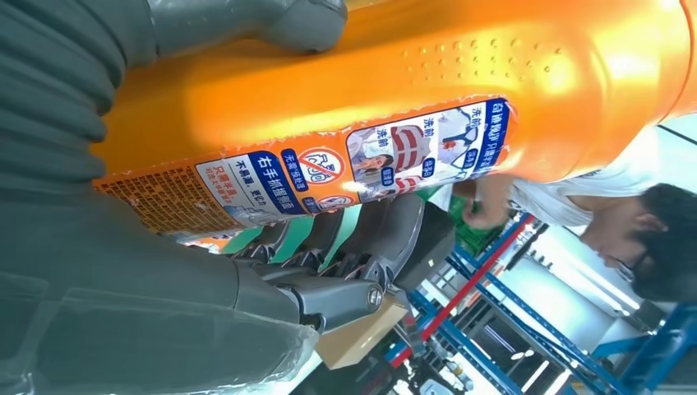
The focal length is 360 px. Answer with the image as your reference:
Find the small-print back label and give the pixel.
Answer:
(328, 169)

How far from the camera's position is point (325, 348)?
79.8 cm

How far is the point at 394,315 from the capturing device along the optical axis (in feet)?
2.778

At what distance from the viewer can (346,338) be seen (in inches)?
31.41
